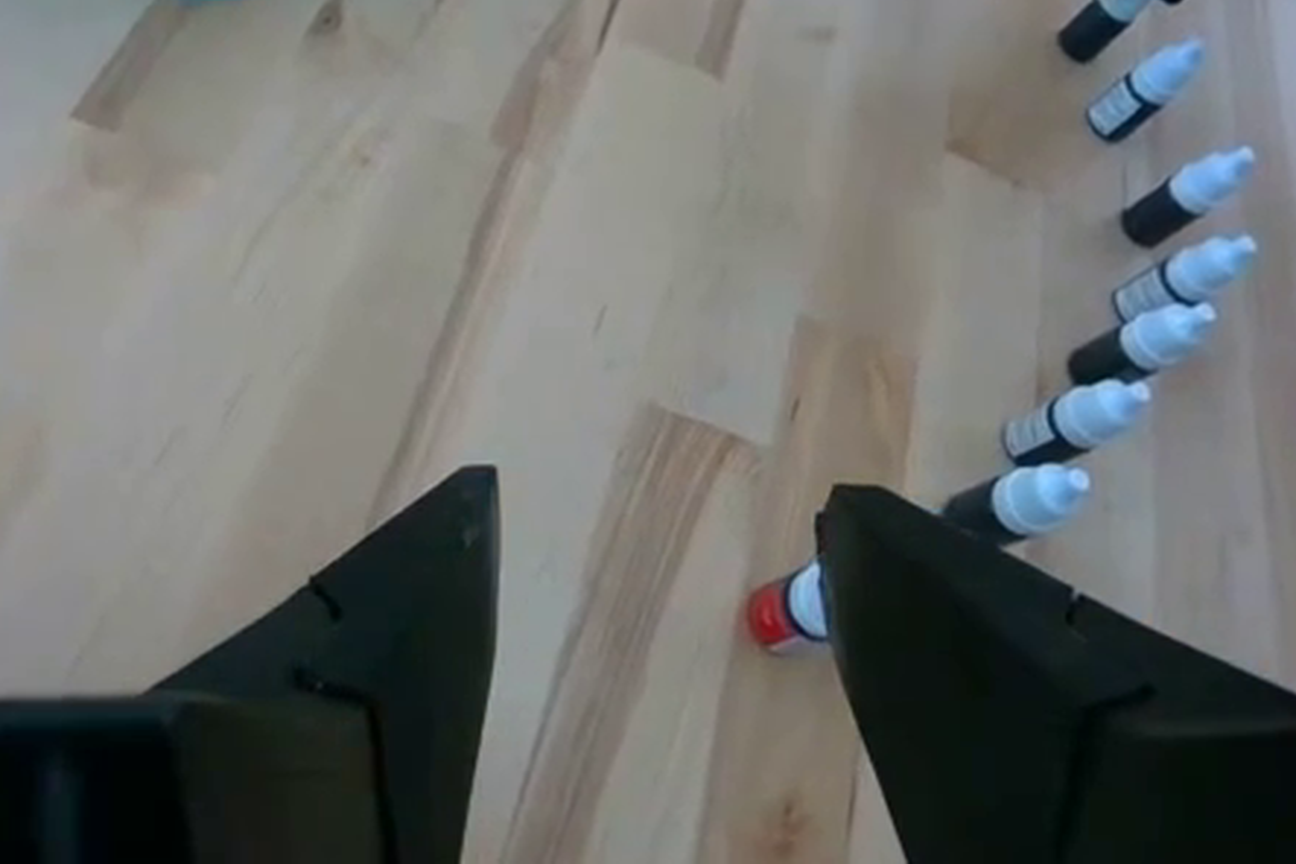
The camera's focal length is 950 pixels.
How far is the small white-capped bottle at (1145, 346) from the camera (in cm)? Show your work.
Real span ≈ 4.5 cm
Edge pixels: (1076, 381), (1211, 313)
Span in the image = √((1211 − 1076)² + (381 − 313)²) = 151 px
Distance from the camera = focal length × real span / span in the image = 950 × 4.5 / 151 = 28.3 cm
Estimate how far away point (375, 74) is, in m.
0.292
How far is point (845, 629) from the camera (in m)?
0.097
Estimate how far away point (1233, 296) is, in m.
0.357
